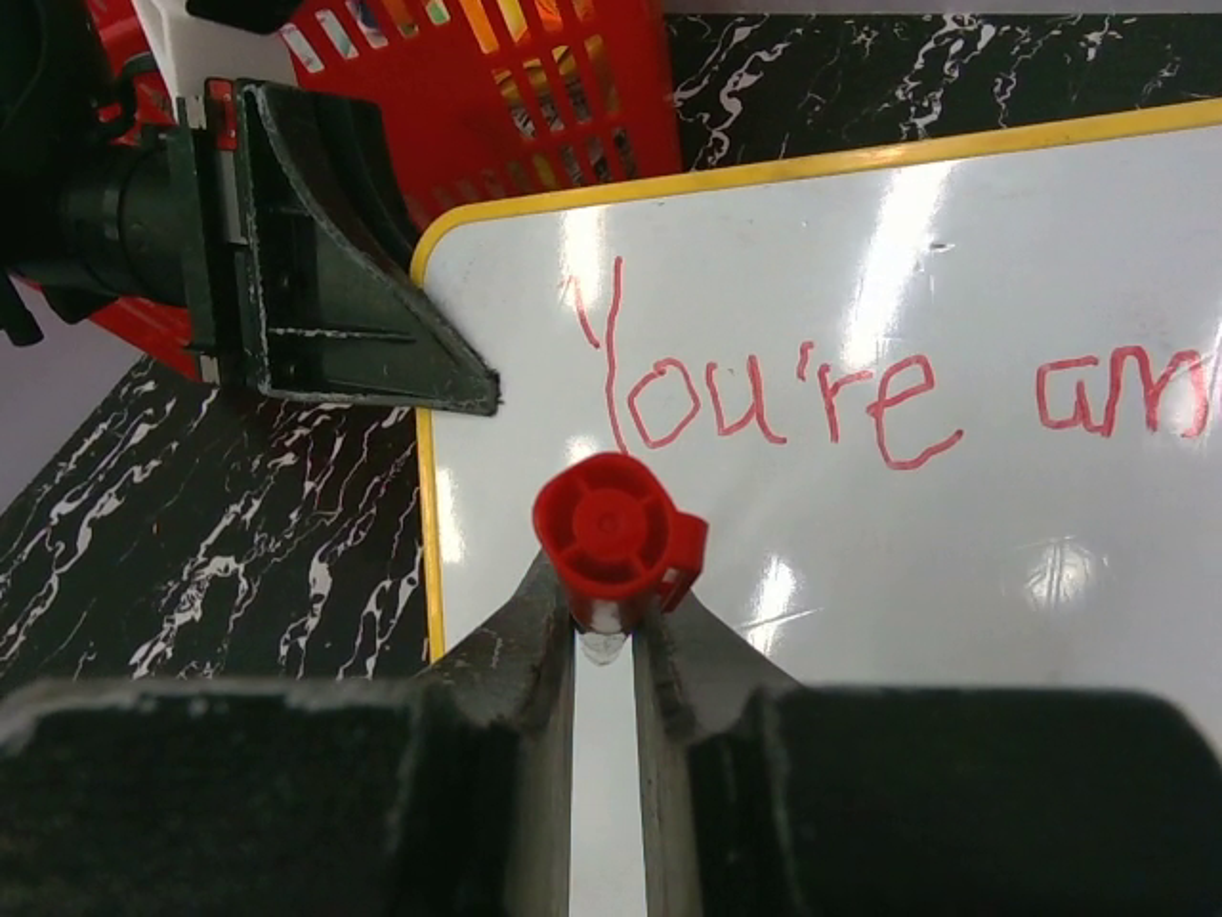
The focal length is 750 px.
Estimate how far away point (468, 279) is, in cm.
25.8
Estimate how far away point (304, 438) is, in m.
0.497
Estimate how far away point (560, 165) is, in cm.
39.4
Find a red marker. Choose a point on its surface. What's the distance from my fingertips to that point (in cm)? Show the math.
Where the fingertips would meet: at (609, 564), depth ≈ 14.9 cm
Red marker: at (625, 553), depth ≈ 7.8 cm
Forward = object depth - fingertip depth = 7.8 - 14.9 = -7.1 cm
Right of the fingertips ≈ 0.2 cm
Down from the fingertips ≈ -1.0 cm
Distance = √(forward² + right² + down²) = √((-7.1)² + 0.2² + (-1.0)²) = 7.2 cm
